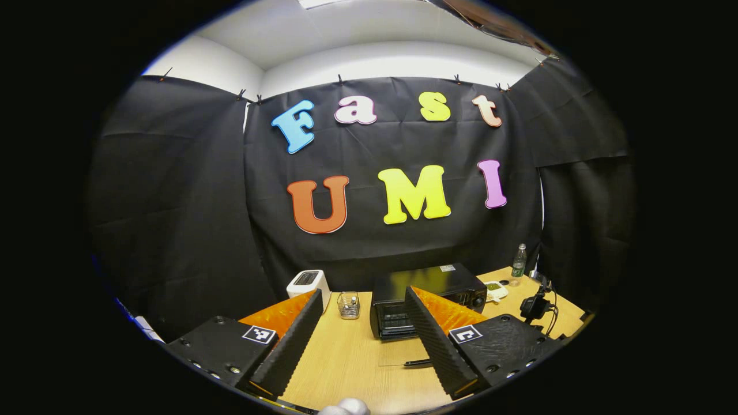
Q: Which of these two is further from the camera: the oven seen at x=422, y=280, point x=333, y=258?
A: point x=333, y=258
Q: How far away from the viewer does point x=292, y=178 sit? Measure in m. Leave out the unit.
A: 0.819
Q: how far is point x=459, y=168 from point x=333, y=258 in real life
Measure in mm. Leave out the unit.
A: 787
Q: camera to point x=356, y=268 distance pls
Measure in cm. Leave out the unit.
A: 80.0
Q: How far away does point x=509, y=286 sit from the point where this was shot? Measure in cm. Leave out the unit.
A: 52.6
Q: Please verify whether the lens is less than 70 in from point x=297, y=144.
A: yes
